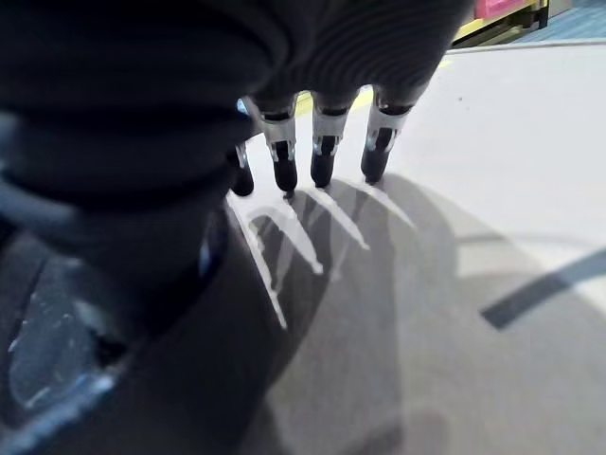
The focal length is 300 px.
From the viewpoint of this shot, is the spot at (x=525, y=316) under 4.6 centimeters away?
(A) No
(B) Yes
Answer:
A
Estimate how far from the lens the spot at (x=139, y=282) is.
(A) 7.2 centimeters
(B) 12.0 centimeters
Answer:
A
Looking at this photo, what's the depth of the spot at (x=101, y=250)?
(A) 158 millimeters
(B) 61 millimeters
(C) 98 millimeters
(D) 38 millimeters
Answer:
B
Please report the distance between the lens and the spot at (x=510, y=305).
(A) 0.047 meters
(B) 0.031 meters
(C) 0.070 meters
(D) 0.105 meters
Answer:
C
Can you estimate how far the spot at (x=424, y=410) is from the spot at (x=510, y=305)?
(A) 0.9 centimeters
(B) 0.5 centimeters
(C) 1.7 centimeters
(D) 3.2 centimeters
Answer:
D
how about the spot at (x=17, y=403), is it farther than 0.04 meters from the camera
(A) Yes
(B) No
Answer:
A
